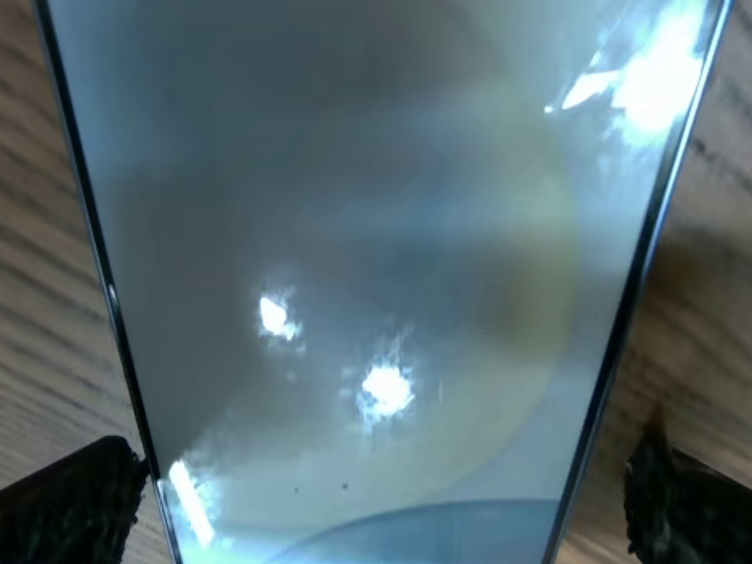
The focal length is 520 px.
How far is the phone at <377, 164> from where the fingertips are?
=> It measures 2.2 inches.
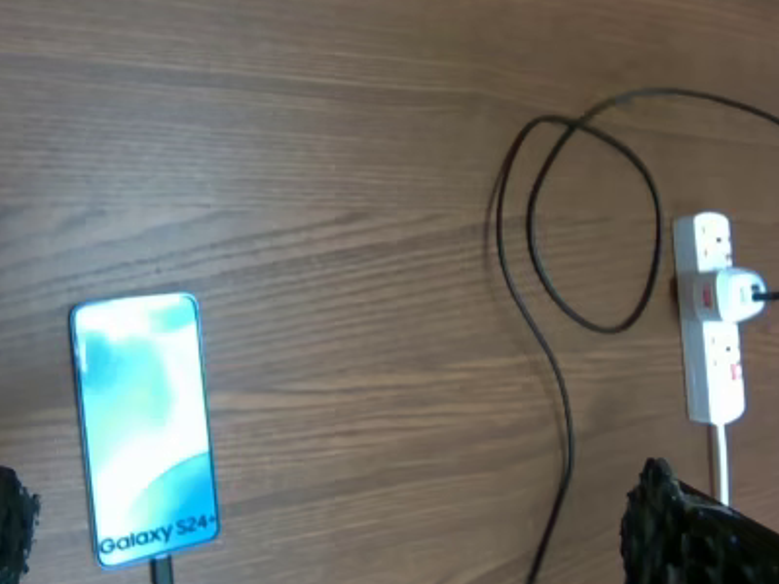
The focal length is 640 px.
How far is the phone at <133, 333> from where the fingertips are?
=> It measures 12.3 inches.
